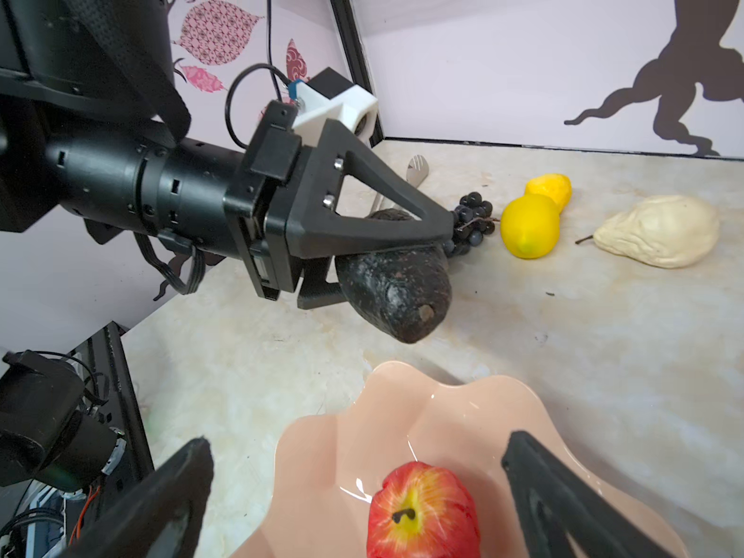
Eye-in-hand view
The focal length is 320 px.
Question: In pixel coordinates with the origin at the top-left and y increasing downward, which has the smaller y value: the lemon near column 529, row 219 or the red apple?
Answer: the lemon

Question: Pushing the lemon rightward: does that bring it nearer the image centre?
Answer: no

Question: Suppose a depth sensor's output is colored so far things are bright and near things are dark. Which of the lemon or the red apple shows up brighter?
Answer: the lemon

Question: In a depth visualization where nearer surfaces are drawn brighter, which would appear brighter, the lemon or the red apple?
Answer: the red apple

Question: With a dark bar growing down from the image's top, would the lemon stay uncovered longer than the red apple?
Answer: no

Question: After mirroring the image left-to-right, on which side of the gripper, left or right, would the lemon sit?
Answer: left

